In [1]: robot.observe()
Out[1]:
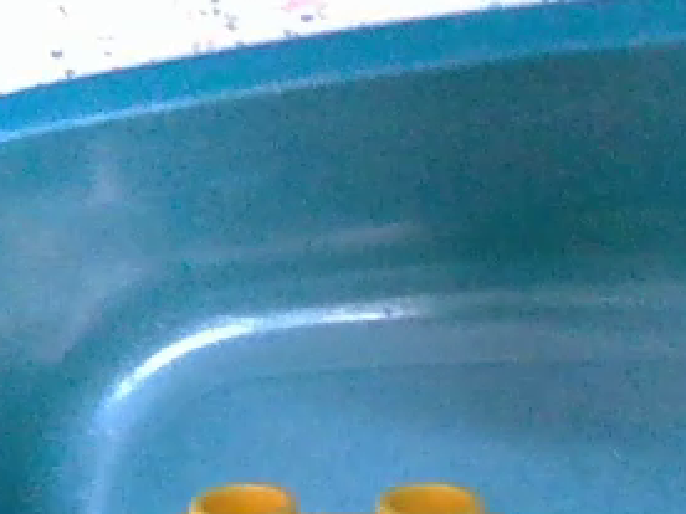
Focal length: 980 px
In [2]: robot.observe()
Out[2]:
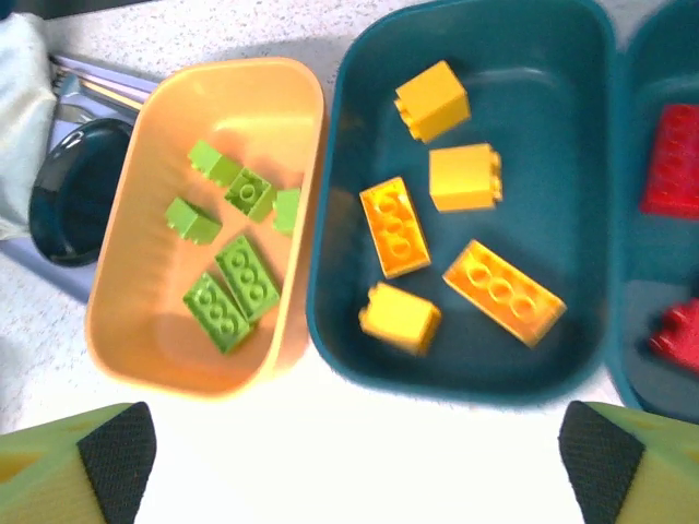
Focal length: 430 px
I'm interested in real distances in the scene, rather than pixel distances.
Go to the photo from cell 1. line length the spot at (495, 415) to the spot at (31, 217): 7 cm
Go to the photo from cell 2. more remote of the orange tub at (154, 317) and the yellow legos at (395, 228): The orange tub
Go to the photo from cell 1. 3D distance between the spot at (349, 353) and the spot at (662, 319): 5 cm
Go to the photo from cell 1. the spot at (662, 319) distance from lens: 14 cm
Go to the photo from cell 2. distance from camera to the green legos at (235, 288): 34 cm
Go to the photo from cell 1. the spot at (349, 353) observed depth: 15 cm
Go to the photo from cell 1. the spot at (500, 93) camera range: 10 cm
